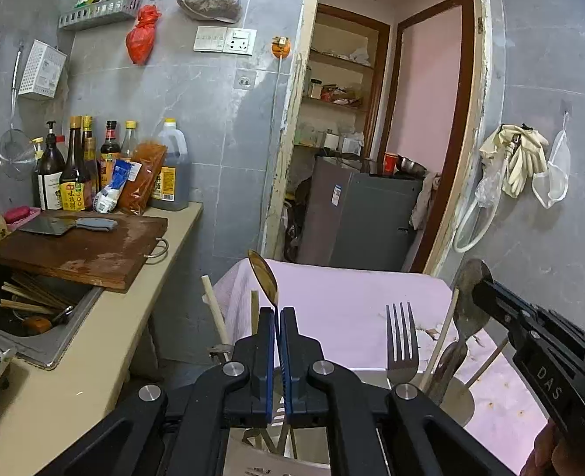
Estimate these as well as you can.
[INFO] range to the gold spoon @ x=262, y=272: 12.9 cm
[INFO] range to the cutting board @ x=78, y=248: 37.7 cm
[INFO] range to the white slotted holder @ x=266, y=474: 11.8 cm
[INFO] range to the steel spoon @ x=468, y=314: 16.2 cm
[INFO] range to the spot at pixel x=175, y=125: 63.3 cm
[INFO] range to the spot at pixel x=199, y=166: 74.1 cm
